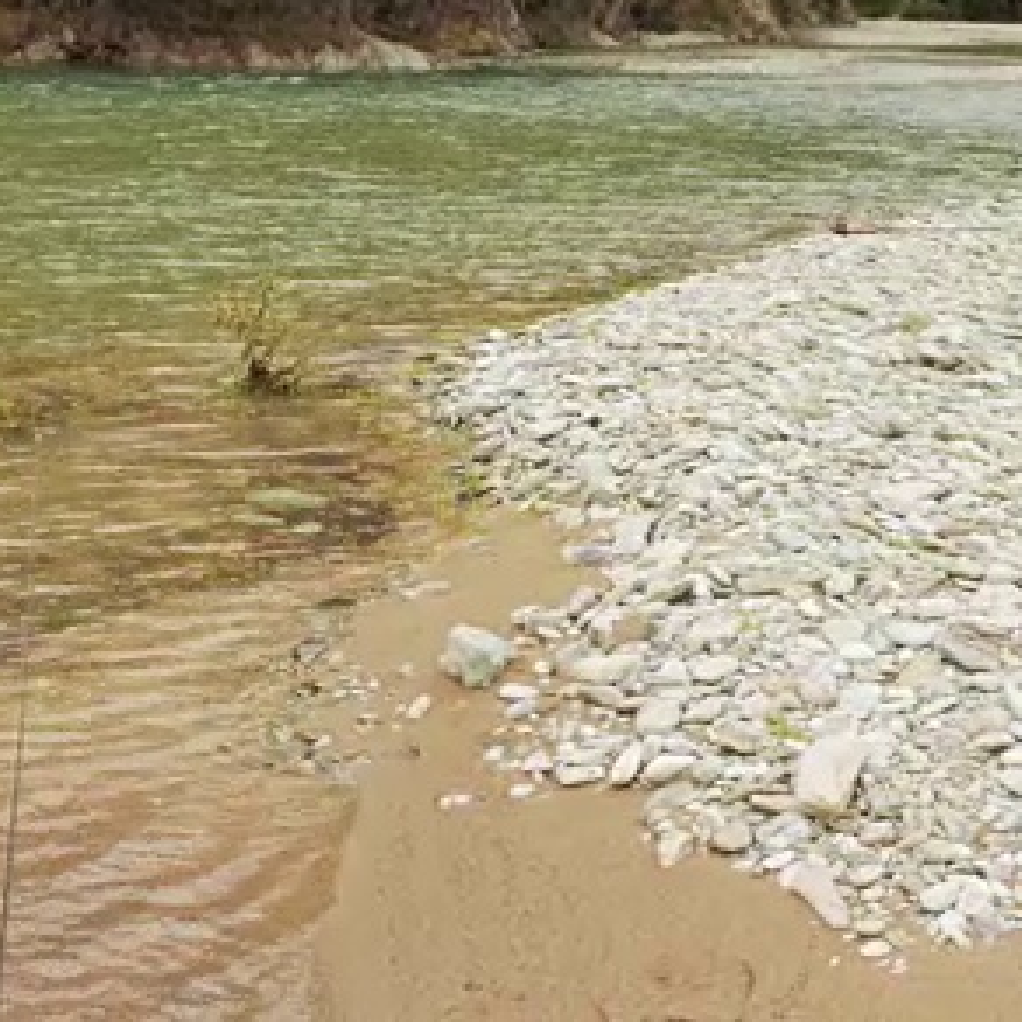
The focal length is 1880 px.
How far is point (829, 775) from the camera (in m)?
4.664
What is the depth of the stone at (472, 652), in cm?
595.9
